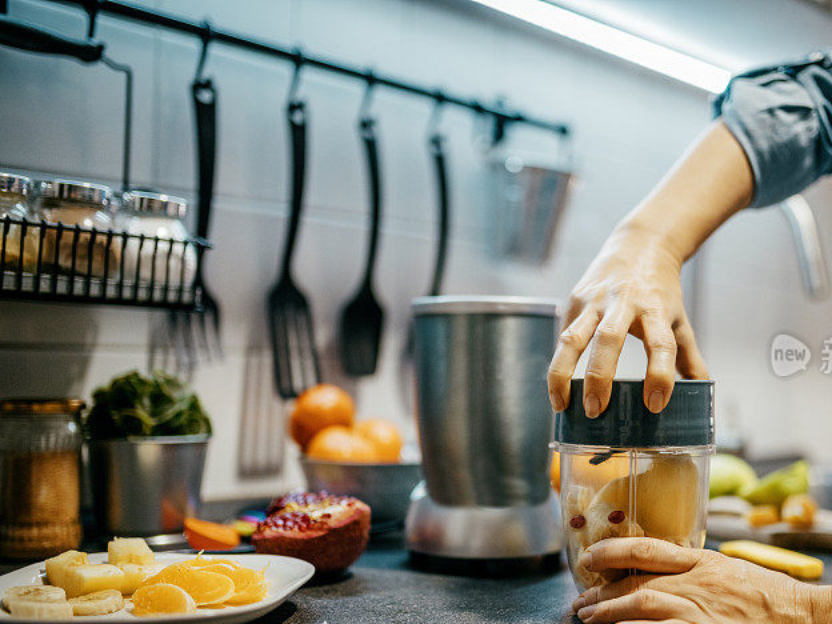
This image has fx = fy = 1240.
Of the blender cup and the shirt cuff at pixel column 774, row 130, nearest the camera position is the blender cup.
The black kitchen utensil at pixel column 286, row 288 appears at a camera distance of 115.1 centimetres.
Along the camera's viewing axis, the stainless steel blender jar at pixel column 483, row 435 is 92.0 centimetres out.
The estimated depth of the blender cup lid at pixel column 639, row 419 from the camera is 79.0 centimetres.
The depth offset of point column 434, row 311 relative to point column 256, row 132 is -21.3 centimetres.
